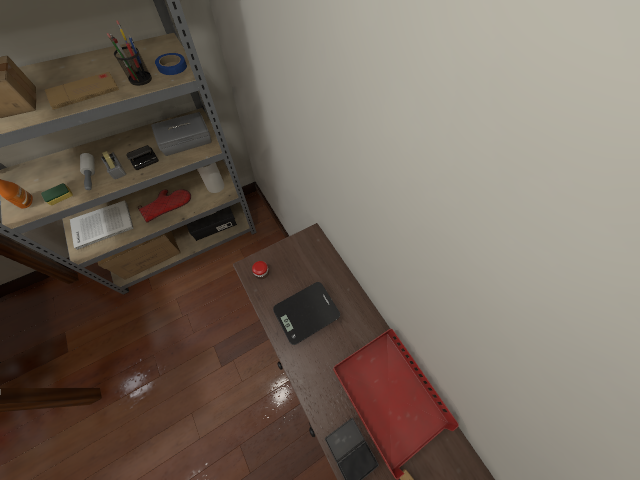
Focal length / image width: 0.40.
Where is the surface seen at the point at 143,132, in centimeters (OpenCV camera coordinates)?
(-94.1, -57.3, 143.5)

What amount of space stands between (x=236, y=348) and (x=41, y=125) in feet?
4.643

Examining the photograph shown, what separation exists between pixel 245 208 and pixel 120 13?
1064mm

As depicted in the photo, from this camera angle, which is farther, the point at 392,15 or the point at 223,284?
the point at 223,284

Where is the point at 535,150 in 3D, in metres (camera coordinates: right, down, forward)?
(0.271, -0.113, 0.339)

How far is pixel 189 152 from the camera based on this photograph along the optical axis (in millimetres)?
1379

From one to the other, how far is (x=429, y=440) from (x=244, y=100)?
1.678 meters

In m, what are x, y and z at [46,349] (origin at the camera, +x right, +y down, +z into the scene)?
(-1.707, 0.683, 1.681)

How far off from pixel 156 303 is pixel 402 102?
6.485 feet

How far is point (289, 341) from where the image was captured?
38.92 inches

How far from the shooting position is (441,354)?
2.579ft

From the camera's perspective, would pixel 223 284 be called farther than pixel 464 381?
Yes

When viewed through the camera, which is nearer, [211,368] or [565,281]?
[565,281]

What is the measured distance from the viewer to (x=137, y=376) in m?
1.630

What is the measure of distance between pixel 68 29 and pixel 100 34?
0.100 m

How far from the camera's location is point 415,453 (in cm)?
84.9

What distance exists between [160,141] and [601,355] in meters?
1.611

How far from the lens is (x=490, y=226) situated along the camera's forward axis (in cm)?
44.7

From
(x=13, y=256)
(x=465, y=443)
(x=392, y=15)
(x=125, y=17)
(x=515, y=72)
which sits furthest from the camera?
(x=13, y=256)

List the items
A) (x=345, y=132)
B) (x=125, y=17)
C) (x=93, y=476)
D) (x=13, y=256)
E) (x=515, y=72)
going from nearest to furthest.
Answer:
(x=515, y=72) < (x=345, y=132) < (x=125, y=17) < (x=93, y=476) < (x=13, y=256)

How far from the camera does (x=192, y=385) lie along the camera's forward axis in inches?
63.72

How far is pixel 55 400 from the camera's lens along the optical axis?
128.0 centimetres

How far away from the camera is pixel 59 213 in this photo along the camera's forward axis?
118.7 cm
